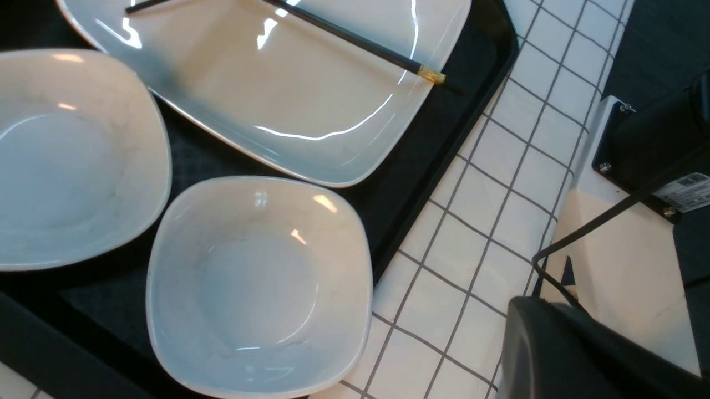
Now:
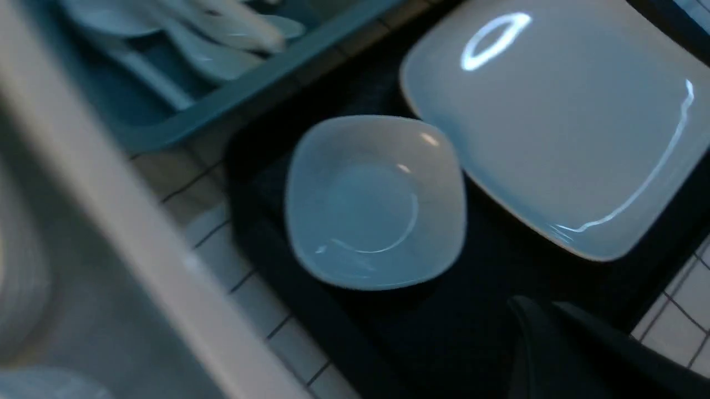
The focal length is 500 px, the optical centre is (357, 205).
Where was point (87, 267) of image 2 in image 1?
out of view
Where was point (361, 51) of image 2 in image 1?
out of view
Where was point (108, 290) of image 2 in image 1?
out of view
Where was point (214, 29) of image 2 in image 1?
out of view
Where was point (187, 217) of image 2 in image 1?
out of view
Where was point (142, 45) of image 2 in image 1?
out of view
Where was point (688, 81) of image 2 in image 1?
out of view
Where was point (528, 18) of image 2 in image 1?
out of view
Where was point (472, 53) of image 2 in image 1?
out of view
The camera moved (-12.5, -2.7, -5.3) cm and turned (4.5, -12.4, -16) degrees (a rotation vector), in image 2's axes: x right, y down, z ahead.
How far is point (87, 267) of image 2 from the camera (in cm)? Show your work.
Same point in image 1: out of view, so can't triangulate
Estimated depth ≈ 31.6 cm
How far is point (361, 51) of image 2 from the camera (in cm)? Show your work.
Same point in image 1: out of view, so can't triangulate
Estimated depth ≈ 41.1 cm
